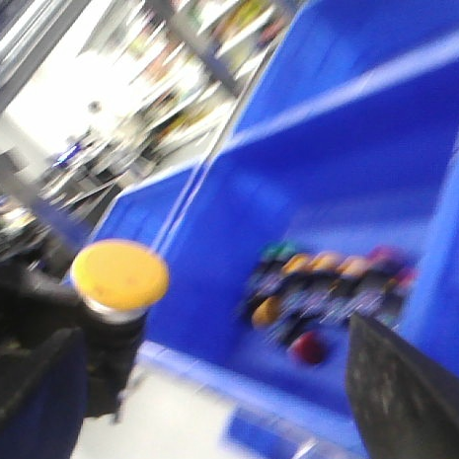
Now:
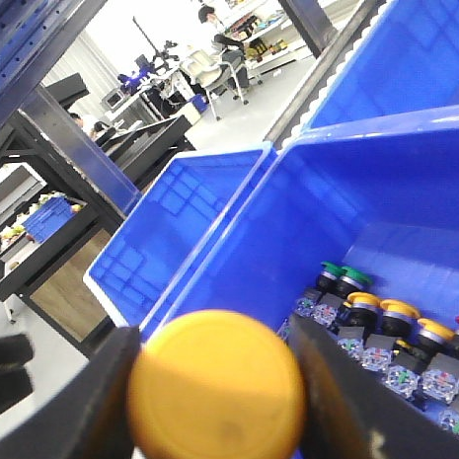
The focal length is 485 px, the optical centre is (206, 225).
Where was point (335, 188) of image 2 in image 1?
[264, 182]
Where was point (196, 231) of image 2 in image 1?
hidden
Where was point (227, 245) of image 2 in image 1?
[181, 238]
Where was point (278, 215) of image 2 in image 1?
[221, 209]
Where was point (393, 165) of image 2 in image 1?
[304, 146]
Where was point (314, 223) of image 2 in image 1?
[252, 214]
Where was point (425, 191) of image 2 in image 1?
[332, 163]
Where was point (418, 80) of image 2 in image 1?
[315, 93]
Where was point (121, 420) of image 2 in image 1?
on the gripper
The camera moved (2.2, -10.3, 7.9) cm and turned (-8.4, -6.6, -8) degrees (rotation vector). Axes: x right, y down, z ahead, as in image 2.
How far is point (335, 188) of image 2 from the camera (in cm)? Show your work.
Same point in image 1: (264, 182)
Lens distortion: small
Corrected for the turn = (264, 182) rotated by (8.4, 6.6, 8) degrees = (335, 120)
Parallax in y = 120 - 188 = -68 px
Pixels from centre = 120 - 225 = -105 px
Depth = (focal length · move down - pixels from centre · move ahead) / parallax = (485 · (-10.3) - (-105) · 7.9) / (-68) = (-4995.5 - (-829.5)) / (-68) = -4166 / (-68) = 61.3 cm
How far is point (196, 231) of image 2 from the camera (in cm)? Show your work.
Same point in image 1: hidden, so can't triangulate
Depth by eye ≈ 101.6 cm
